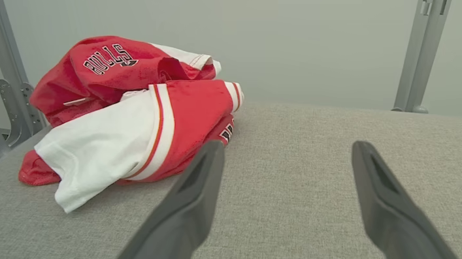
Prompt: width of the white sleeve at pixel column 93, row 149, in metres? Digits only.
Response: 0.101

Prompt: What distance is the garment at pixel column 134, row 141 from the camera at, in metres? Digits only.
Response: 0.277

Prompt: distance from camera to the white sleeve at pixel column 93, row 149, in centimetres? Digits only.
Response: 27.6

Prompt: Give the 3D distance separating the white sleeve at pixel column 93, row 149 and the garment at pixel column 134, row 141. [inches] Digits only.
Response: 1.4

